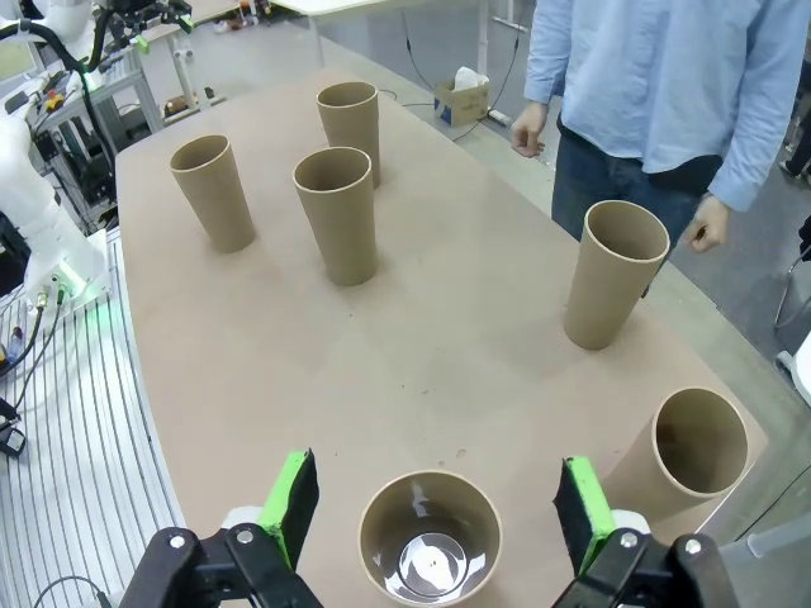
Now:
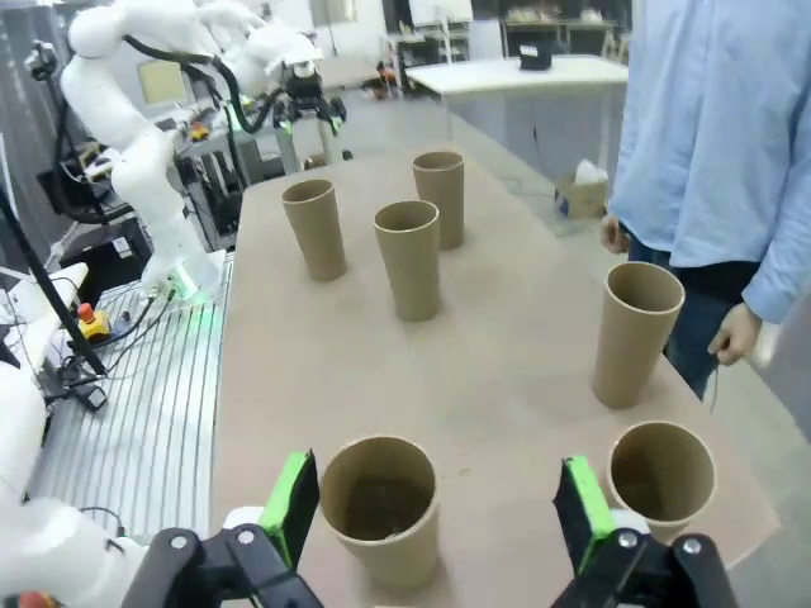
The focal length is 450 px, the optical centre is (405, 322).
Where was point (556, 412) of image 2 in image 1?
[535, 365]
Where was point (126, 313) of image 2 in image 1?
[17, 329]
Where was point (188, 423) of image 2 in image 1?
[121, 446]
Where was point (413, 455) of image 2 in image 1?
[448, 485]
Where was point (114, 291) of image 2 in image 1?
[1, 305]
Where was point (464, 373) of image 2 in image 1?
[425, 337]
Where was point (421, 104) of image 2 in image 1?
[279, 28]
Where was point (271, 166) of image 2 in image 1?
[132, 119]
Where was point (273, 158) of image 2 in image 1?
[132, 110]
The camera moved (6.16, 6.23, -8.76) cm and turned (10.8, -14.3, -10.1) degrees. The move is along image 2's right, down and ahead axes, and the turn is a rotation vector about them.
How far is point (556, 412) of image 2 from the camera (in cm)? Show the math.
Match in image 1: (535, 365)
Lens distortion: too large to triangulate
Depth by eye ≈ 50.8 cm
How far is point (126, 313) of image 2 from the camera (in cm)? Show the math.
Match in image 1: (17, 329)
Lens distortion: too large to triangulate
Depth by eye ≈ 101.2 cm
